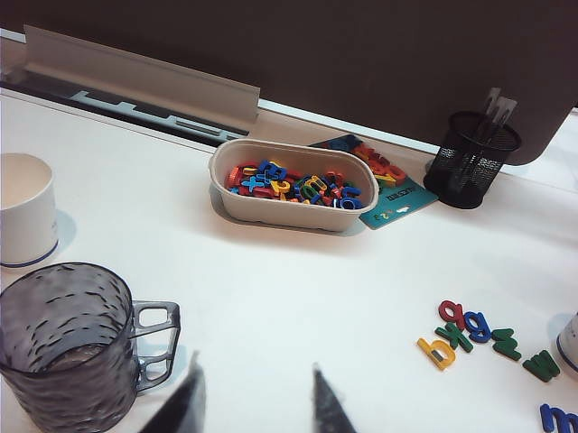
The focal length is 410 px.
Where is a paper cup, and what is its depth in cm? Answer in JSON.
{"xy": [25, 222], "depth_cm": 32.2}
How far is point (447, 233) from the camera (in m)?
0.51
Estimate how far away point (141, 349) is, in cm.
32.8
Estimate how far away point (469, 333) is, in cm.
39.7
